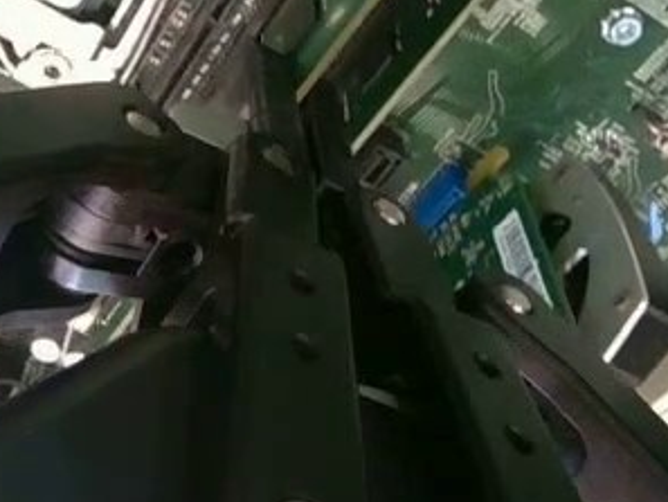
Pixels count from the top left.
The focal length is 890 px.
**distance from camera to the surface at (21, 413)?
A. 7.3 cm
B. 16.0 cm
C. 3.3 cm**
A

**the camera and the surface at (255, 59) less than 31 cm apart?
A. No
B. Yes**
B

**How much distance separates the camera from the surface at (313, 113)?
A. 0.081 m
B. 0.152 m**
B

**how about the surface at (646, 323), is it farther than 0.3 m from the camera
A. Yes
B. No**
B

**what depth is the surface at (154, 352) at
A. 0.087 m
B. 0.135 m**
A

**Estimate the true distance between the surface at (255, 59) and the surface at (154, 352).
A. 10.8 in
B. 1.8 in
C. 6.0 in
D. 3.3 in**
D

